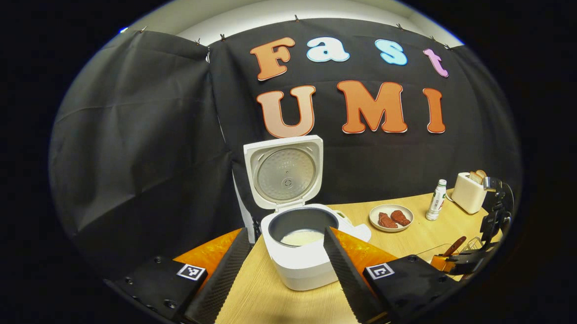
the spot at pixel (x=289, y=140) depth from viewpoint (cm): 45
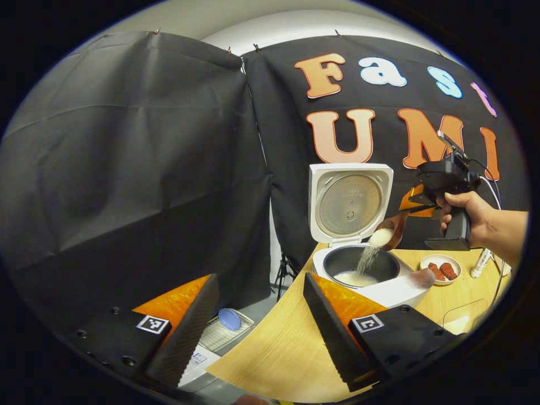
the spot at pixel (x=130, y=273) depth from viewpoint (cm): 40
